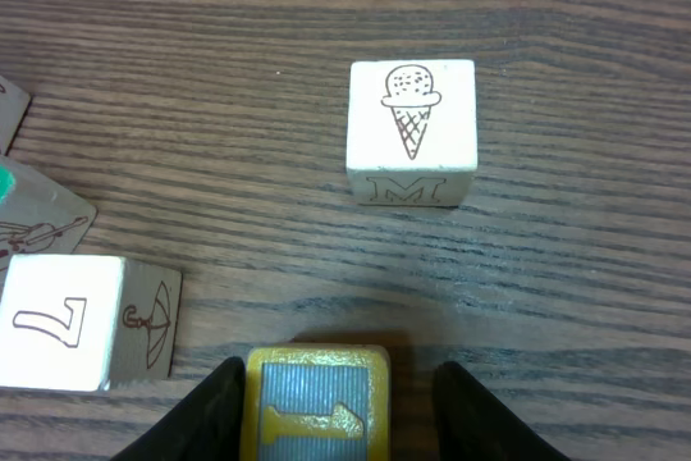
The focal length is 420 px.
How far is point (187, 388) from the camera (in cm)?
11.7
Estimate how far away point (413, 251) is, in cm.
12.0
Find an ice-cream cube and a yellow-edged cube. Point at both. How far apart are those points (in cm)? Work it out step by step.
Ice-cream cube: at (412, 115), depth ~ 9.7 cm
Yellow-edged cube: at (317, 400), depth ~ 8.3 cm
Offset across the image ~ 6.4 cm
Depth offset = 9.7 - 8.3 = 1.4 cm
Total distance = sqrt(offset across the image**2 + depth offset**2) = sqrt(6.4**2 + 1.4**2) = 6.6 cm
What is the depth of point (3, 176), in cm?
10.5
